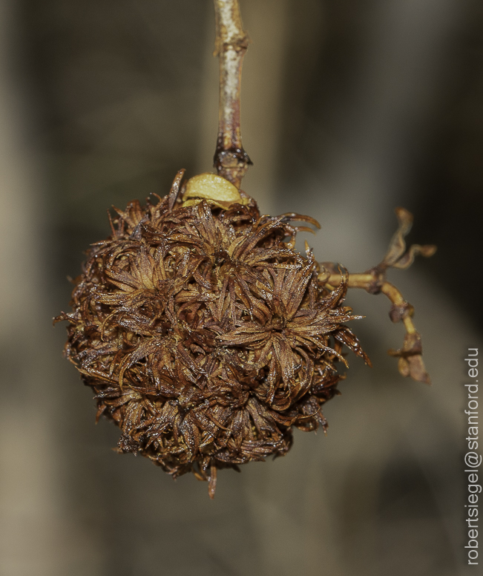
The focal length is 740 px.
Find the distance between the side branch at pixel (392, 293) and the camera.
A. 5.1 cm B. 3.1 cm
A
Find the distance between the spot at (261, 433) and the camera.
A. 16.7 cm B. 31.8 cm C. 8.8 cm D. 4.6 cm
D
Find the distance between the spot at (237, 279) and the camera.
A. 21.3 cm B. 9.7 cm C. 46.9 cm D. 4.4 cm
D
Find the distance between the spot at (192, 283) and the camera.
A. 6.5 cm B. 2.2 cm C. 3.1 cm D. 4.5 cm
D
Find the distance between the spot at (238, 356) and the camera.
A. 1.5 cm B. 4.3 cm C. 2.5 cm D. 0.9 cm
B
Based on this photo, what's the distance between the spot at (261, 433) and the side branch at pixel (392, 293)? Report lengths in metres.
0.014 m
